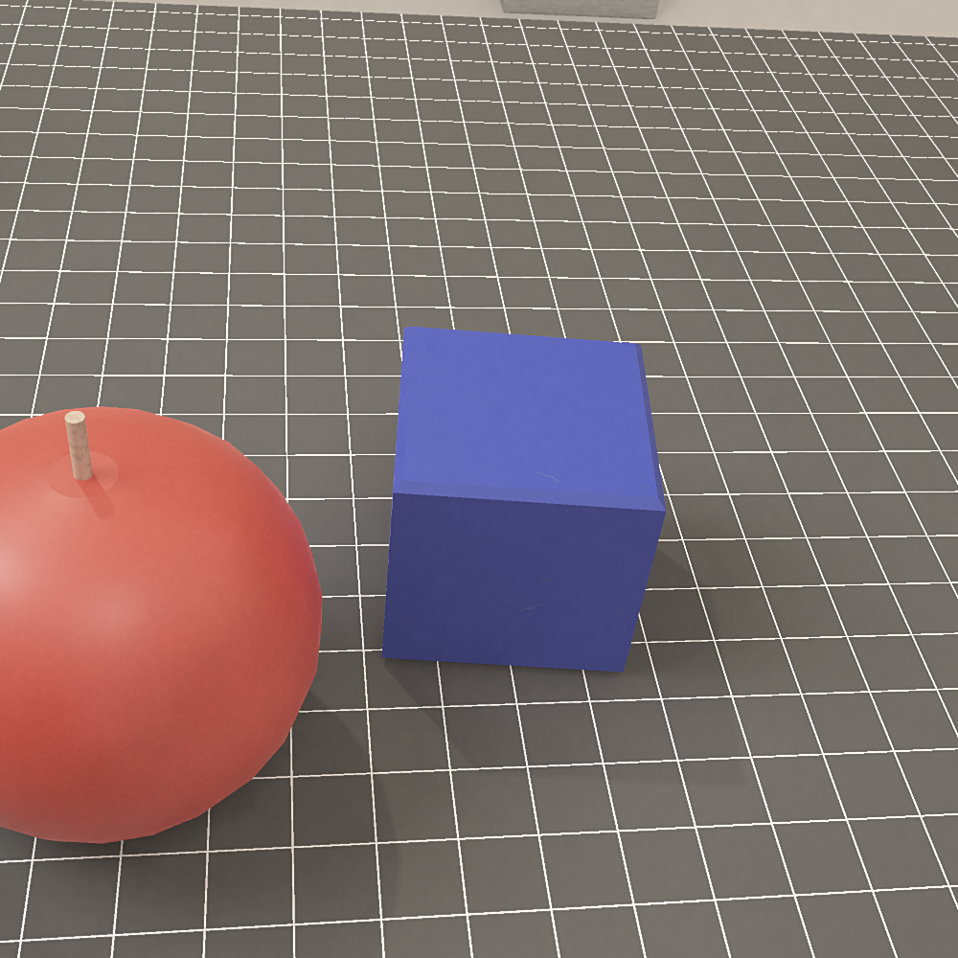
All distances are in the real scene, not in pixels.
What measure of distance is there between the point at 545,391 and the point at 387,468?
5.7 centimetres

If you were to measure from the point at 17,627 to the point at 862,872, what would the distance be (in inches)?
5.40

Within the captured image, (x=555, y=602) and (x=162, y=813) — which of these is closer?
(x=162, y=813)

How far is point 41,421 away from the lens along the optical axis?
192mm

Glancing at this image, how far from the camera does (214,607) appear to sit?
17.6 cm

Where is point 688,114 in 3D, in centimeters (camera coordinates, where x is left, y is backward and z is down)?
(-6.4, -40.4, -11.1)

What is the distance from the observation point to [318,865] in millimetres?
207

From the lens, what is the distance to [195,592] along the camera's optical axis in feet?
0.57

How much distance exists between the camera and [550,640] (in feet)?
0.76

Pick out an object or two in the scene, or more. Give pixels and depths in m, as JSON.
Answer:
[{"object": "cube", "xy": [520, 500], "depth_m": 0.210}]

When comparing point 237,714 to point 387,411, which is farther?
point 387,411

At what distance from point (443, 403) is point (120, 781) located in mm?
83

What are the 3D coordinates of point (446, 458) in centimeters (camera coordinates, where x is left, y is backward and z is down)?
(0.5, -21.4, -0.3)

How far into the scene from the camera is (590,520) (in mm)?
213

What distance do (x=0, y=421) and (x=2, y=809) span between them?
116 mm

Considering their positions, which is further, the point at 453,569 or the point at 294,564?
the point at 453,569

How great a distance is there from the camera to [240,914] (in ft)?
0.65

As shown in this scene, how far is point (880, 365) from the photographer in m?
0.32
